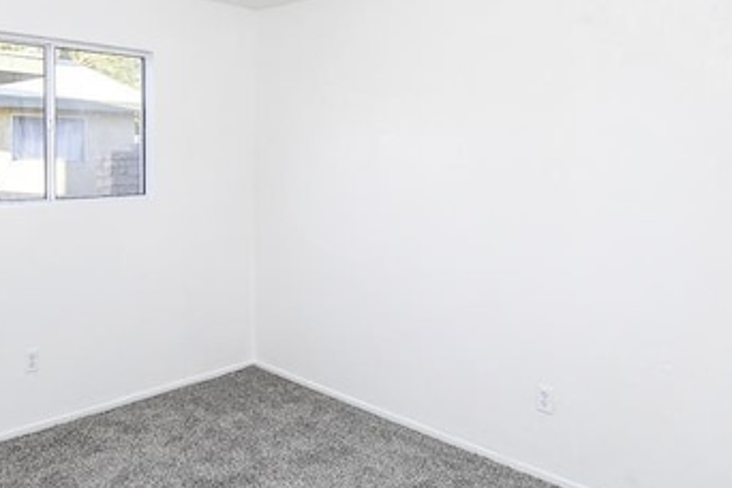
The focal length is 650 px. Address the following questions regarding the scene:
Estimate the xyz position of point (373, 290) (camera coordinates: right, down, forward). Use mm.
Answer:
(23, 259, 3961)

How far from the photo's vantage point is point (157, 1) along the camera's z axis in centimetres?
370

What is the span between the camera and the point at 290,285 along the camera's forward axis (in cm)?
441

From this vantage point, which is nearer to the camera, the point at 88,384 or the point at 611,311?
the point at 611,311

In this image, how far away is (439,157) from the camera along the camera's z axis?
11.7ft

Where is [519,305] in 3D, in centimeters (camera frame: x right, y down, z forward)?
(72, 28, 337)

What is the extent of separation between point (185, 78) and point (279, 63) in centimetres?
66

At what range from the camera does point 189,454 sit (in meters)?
3.32

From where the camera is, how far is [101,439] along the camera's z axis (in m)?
3.40

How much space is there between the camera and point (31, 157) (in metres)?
3.34

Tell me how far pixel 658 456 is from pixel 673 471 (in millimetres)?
70

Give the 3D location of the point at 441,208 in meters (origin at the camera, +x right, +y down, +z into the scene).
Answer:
(0.39, -0.20, 3.59)

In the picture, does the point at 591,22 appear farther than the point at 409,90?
No

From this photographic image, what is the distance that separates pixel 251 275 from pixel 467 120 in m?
1.99

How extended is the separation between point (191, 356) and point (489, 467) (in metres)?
1.94

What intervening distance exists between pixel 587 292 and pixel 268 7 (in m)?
2.68

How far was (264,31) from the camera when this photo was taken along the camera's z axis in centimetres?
431

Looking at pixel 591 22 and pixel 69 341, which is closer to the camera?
pixel 591 22

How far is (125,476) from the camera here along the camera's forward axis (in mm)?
3068

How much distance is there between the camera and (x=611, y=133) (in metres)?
2.99

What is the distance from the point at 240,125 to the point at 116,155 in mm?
937
